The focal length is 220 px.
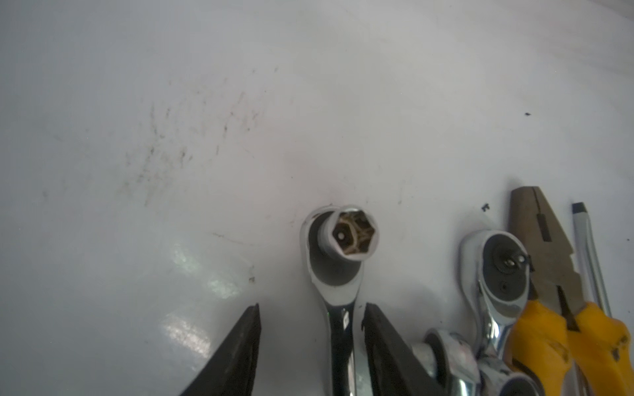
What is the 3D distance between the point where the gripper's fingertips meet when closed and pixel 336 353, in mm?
17

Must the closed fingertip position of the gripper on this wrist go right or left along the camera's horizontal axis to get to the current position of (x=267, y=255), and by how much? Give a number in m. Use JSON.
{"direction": "left", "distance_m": 0.021}

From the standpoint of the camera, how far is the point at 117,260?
9.4 cm

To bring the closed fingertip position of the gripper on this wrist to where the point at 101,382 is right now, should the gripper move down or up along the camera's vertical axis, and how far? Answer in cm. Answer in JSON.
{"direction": "down", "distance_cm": 1.9}

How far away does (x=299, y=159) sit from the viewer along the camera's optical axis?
11.3 centimetres

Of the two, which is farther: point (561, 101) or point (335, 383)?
point (561, 101)

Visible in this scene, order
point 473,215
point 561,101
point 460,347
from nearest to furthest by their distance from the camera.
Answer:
point 460,347, point 473,215, point 561,101

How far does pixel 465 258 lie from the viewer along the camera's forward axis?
11.6 cm

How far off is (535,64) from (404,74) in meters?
0.10

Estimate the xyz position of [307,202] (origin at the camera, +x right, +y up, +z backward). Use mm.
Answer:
(-3, -5, -111)

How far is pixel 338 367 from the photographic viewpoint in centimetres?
9.5

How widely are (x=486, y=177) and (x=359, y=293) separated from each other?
99 mm

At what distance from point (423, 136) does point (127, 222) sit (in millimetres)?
153

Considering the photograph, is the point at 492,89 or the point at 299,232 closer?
the point at 299,232

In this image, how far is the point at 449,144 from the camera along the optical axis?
130mm

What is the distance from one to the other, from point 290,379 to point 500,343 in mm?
98

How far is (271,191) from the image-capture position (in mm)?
109

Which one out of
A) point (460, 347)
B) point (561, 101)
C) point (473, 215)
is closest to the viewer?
point (460, 347)

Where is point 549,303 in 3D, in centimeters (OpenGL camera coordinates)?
(11.6, -5.1, -10.9)

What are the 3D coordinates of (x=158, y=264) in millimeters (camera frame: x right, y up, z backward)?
(-67, -29, -96)

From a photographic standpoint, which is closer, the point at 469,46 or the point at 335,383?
the point at 335,383

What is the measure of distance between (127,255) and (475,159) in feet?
0.60

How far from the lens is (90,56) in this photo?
0.10 metres

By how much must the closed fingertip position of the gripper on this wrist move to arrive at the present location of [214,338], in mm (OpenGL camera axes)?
(-42, -8, -1)

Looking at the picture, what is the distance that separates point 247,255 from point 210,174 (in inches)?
1.58

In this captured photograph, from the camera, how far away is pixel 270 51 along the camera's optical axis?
120mm

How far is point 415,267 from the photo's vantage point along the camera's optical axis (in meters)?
0.12
